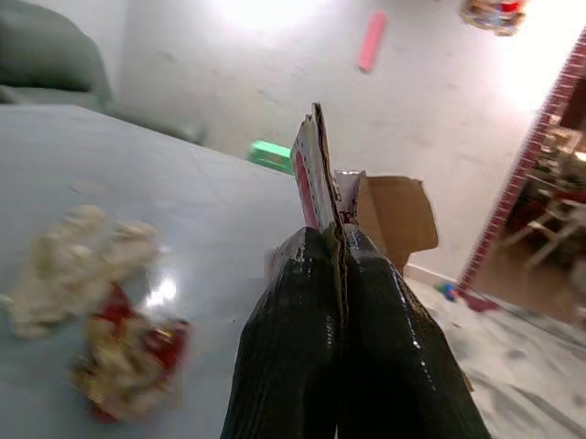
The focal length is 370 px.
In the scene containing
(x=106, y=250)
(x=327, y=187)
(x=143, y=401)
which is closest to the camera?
(x=327, y=187)

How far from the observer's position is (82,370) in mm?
188

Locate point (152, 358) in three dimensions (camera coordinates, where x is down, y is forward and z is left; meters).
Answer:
(0.076, 0.194, 0.074)

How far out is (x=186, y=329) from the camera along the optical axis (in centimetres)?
22.2

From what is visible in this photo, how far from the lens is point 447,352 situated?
0.062 meters

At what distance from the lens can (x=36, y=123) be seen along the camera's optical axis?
79.9 cm

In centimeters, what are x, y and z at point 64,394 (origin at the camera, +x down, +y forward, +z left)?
(9.3, 19.1, 11.9)

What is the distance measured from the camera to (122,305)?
0.219 meters

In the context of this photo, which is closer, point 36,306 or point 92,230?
point 36,306

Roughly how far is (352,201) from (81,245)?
8.05 inches

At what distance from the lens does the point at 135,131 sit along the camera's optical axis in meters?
0.845

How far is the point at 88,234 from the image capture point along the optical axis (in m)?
0.271

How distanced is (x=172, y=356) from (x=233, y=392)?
16.2 cm

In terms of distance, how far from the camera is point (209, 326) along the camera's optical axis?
27.1cm

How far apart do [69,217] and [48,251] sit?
0.126ft

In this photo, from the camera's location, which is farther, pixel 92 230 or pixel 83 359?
pixel 92 230

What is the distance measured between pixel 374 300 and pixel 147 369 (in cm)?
16.6

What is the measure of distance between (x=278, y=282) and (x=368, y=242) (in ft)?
0.075

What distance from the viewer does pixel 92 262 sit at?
0.245m

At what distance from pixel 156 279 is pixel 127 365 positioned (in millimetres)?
135

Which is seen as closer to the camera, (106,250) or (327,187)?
(327,187)

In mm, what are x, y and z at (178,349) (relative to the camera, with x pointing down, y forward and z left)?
(77, 210, 65)

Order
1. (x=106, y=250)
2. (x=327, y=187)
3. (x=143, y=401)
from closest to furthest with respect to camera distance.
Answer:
(x=327, y=187) → (x=143, y=401) → (x=106, y=250)
